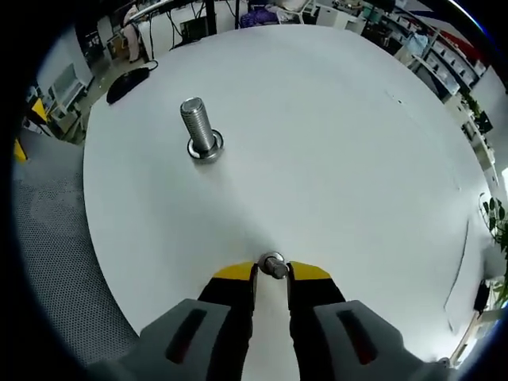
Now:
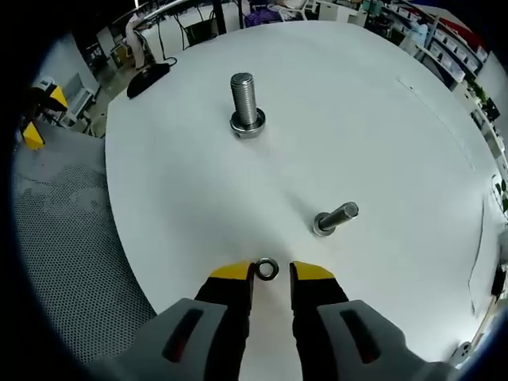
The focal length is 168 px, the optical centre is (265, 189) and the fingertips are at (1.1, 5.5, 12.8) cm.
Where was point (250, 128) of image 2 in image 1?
[207, 155]
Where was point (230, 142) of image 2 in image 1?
[190, 165]
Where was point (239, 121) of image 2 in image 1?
[195, 148]
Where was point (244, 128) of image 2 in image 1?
[201, 154]
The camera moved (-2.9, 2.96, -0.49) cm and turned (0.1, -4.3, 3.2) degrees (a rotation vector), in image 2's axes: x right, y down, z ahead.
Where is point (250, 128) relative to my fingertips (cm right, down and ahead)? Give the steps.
Match in image 1: (207, 155)
Lens distortion: too large to triangulate
Depth ≈ 15.1 cm
Right of the camera ≈ -1.5 cm
Down from the camera ≈ -5.7 cm
From the fingertips = (right, down, depth) − fingertips = (-1.5, -5.7, 15.1) − (1.1, 5.5, 12.8) = (-2.6, -11.2, 2.3) cm
Between the fingers? no
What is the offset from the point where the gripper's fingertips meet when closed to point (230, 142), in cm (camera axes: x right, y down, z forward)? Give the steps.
Match in image 1: (190, 165)
Lens distortion: small
With the camera's turn undone = (190, 165) rotated by (-0.1, 4.3, -3.2) degrees = (204, 170)
Parallax in y = 170 − 142 = 28 px
Pixels from centre = 170 − 189 = -19 px
Depth = (focal length × move down − pixels from centre × move ahead) / parallax = (168 × 2.96 − (-19) × (-0.49)) / 28 = (497.28 − 9.31) / 28 = 487.97 / 28 = 17.4 cm
Right of the camera ≈ -3.8 cm
Down from the camera ≈ -5.1 cm
From the fingertips = (right, down, depth) − fingertips = (-3.8, -5.1, 17.4) − (1.1, 5.5, 12.8) = (-4.9, -10.6, 4.6) cm
Between the fingers? no
